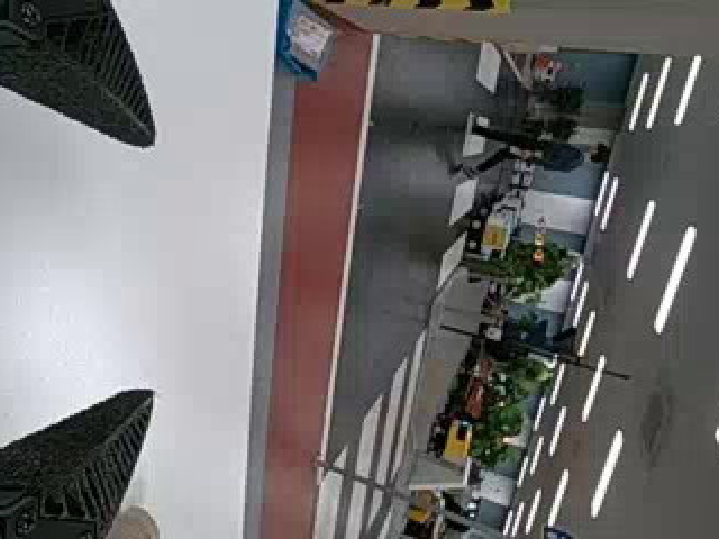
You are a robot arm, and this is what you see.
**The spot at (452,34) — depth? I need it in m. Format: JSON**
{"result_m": 2.32}

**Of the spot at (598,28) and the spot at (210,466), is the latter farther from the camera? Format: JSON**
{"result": false}

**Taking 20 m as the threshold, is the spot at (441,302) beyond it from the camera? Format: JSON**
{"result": false}

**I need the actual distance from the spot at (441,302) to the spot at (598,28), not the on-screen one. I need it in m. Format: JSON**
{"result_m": 5.40}

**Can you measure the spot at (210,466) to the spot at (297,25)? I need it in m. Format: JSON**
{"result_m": 1.70}

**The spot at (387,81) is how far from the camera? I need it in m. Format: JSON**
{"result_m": 3.27}

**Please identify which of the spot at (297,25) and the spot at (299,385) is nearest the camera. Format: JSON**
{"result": "spot at (297,25)"}

